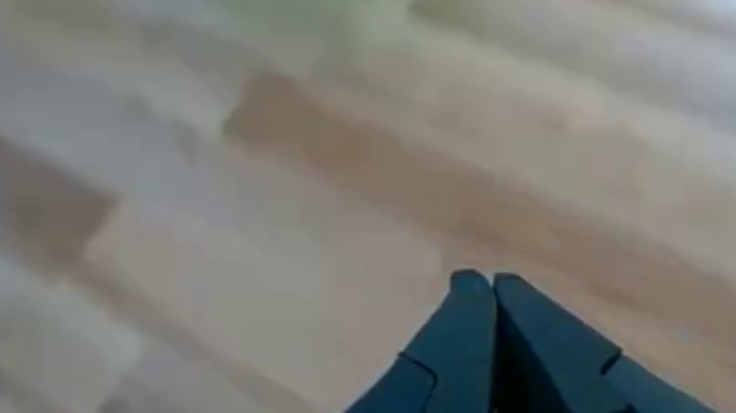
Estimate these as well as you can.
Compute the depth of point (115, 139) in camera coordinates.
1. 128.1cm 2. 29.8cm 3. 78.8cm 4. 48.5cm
2
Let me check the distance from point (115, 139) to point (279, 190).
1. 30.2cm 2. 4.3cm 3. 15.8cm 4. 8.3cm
4
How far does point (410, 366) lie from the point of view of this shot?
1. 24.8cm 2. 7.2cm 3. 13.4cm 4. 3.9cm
2
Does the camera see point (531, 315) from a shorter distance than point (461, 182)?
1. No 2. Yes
2
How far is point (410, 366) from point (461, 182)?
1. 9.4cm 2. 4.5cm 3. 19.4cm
3
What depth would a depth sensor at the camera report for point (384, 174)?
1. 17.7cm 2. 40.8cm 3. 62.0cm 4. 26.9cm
4
